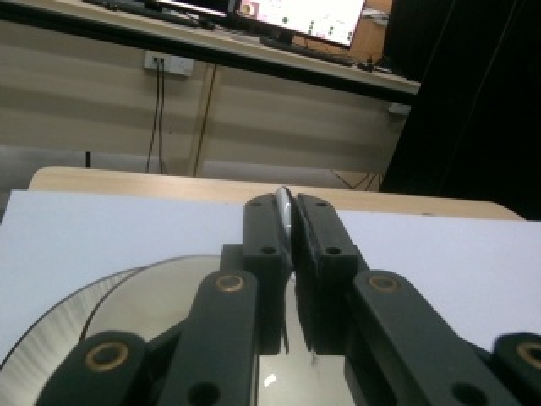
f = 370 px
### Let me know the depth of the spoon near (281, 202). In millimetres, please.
Maybe 109 mm.

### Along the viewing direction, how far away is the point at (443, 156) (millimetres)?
The camera is 1486 mm from the point at (443, 156).

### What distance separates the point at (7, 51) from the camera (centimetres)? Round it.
Its depth is about 104 cm.

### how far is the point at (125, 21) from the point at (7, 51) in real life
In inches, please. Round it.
Approximately 17 in.

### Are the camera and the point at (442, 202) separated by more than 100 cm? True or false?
false

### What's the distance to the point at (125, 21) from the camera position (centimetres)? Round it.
The depth is 92 cm.

